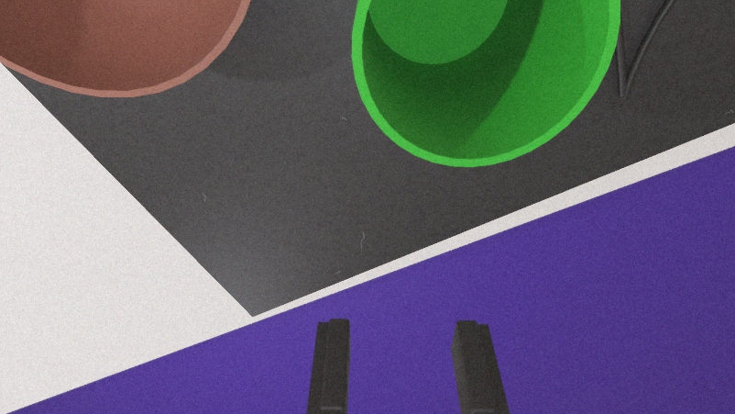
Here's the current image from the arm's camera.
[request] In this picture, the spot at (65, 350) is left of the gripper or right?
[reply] Left.
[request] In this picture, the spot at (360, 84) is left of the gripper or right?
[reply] Left.
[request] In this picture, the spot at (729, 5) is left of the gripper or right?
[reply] Right.
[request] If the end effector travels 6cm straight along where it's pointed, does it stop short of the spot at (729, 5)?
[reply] Yes.
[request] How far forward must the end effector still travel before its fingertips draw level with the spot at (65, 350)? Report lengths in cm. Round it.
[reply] 14cm.
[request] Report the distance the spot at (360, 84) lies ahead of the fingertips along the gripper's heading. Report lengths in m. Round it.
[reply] 0.04m.
